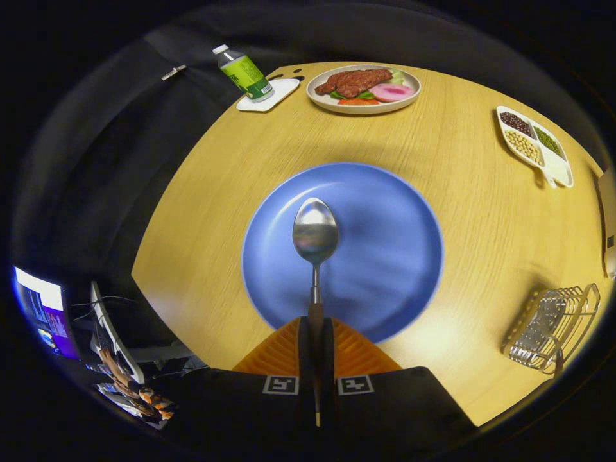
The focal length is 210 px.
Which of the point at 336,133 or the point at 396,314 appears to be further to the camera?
the point at 336,133

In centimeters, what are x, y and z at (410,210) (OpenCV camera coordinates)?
(10.6, -2.5, 19.9)

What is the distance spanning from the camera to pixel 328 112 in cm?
31.1

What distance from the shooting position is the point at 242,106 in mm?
417

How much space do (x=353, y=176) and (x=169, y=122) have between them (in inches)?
34.59

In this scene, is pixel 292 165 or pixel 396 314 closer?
pixel 396 314

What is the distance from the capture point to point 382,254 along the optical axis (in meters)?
0.201

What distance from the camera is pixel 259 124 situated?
36.5cm

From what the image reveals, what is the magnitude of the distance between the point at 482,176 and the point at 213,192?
1.334 feet

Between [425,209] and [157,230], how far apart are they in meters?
0.479

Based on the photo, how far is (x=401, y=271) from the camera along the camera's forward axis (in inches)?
7.38

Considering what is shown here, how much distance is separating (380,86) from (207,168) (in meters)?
0.379

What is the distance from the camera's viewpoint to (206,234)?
307mm

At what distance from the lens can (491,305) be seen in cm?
14.3

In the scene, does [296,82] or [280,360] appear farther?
[296,82]

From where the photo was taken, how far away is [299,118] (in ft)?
1.079

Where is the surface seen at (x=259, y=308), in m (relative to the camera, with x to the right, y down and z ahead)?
(-0.052, 0.094, 0.204)

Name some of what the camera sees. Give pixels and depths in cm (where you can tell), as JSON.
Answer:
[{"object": "round wooden worktop", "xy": [468, 192], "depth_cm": 19.1}, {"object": "white divided tray", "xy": [536, 144]}, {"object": "lit screen", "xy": [46, 312]}, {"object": "silver metal spoon", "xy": [314, 237]}, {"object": "white coaster", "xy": [282, 91], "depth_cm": 38.9}, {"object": "green-labelled bottle", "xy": [243, 72]}]
